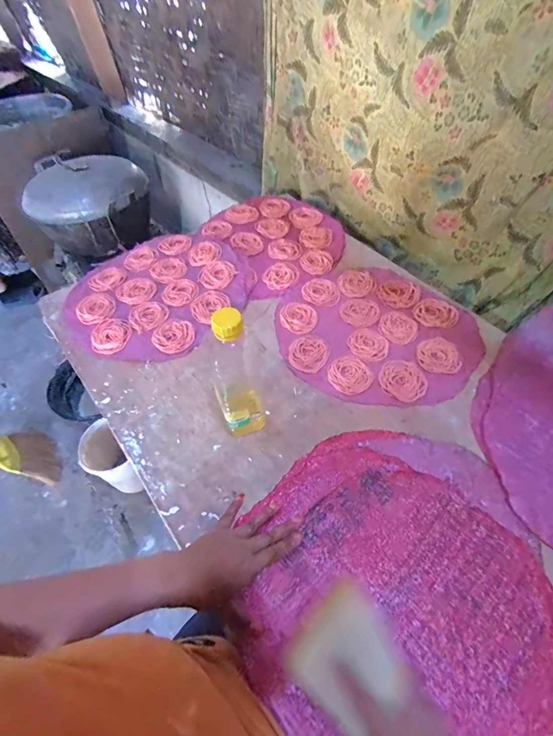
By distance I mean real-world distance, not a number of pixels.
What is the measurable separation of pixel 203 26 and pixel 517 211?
3.649 feet

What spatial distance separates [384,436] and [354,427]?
46 mm

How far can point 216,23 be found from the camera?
107.5 cm

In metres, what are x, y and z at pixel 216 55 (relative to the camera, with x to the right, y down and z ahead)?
(-0.184, -0.964, 1.142)

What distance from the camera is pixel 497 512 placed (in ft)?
1.575

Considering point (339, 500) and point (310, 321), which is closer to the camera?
point (339, 500)

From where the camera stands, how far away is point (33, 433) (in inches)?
65.82

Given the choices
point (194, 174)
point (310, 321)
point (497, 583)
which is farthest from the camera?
point (194, 174)

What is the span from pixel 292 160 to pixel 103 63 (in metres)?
1.438

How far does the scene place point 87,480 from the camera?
158.0 cm

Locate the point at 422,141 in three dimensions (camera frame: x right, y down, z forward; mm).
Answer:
(267, -417, 681)

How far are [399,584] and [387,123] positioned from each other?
30.81 inches

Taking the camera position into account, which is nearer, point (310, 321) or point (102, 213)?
point (310, 321)

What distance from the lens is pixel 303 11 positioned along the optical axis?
729 mm

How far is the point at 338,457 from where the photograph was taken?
54.1cm

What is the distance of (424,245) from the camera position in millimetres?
821

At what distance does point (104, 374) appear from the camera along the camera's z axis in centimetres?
66.2

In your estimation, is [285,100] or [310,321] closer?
[310,321]

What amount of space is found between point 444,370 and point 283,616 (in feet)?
1.455

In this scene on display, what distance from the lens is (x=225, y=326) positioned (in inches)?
15.96

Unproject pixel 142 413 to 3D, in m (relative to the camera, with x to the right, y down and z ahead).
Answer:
(-0.222, 0.076, 0.610)

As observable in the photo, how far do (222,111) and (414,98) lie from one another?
0.863 meters

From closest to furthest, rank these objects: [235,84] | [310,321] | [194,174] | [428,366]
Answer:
[428,366], [310,321], [235,84], [194,174]
